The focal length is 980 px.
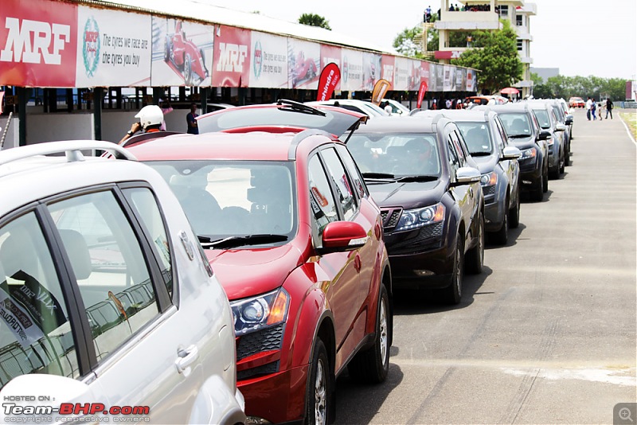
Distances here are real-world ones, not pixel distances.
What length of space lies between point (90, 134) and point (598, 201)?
10433 millimetres

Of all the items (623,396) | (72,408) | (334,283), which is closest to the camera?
(72,408)

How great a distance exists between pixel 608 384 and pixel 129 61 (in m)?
12.6

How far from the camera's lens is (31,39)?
556 inches

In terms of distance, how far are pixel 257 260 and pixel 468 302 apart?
5.31 metres

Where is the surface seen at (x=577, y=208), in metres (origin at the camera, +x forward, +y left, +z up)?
(19.27, -5.07, 0.09)

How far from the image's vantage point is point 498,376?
23.5 ft

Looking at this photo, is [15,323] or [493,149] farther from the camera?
[493,149]

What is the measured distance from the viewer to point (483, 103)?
2437 inches

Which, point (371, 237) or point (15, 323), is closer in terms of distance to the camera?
point (15, 323)

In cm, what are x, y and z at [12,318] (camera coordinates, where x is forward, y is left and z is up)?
(240, 75, -26)

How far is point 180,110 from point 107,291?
2419 centimetres

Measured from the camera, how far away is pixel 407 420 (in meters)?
6.18

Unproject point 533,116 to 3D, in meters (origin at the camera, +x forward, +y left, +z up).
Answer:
(21.69, -4.75, 2.11)

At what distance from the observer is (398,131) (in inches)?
430

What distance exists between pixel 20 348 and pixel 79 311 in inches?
8.9

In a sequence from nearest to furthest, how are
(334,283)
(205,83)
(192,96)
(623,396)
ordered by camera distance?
1. (334,283)
2. (623,396)
3. (205,83)
4. (192,96)

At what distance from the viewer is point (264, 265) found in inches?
197

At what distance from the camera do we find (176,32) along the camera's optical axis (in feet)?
64.7

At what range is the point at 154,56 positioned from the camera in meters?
18.7

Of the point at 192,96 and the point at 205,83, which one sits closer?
the point at 205,83

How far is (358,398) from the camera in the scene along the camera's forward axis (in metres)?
6.66

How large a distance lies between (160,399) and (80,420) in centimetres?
51
